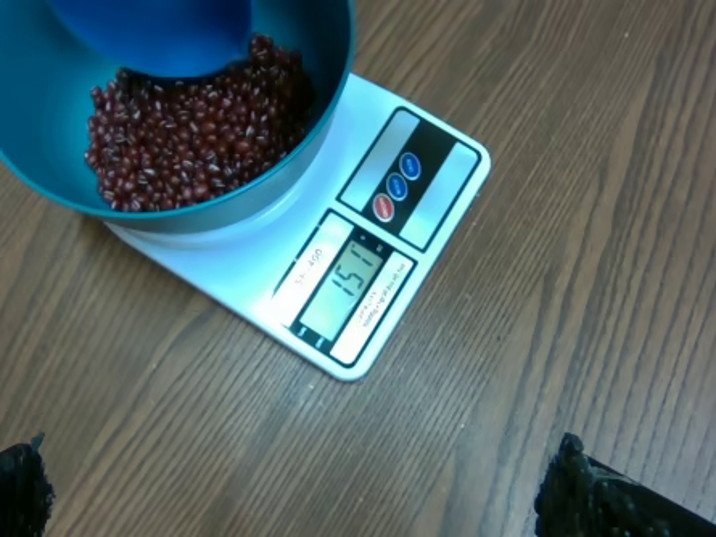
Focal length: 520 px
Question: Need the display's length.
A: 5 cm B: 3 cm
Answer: A

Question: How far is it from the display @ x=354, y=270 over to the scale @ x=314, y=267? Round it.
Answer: 2 cm.

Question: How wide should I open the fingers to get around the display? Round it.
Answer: 2 cm.

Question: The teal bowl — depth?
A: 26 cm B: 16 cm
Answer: A

